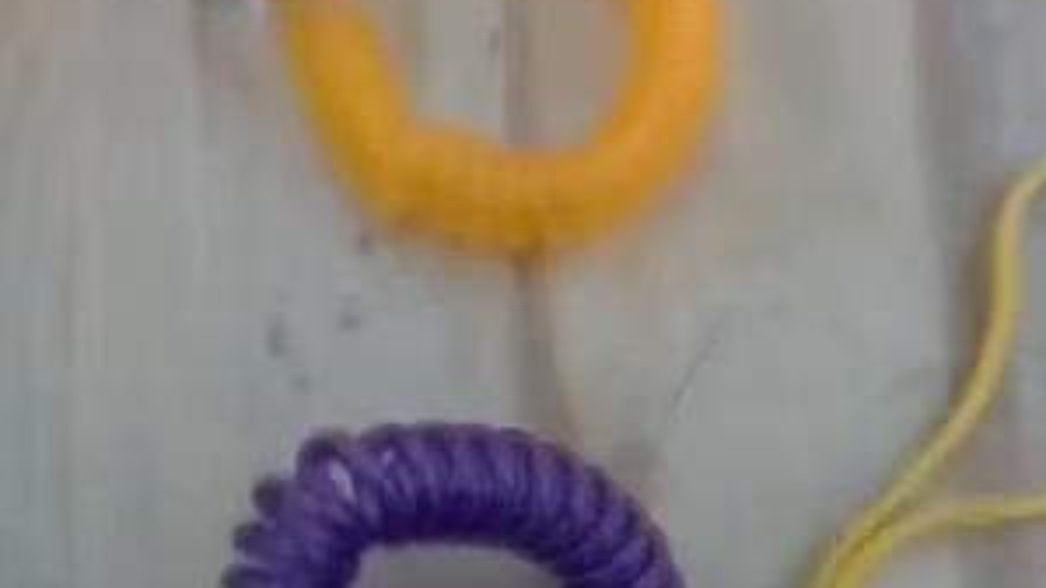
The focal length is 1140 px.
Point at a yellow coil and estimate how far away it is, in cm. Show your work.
Location: (505, 197)
Edge pixels: (285, 29), (718, 29)
Span in pixels = 718 − 285 = 433 px
Real span ≈ 5.2 cm
Depth = focal length × real span / span in pixels = 1140 × 5.2 / 433 = 13.7 cm
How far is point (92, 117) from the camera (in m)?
0.133
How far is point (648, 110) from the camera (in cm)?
13.4
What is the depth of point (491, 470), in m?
0.109
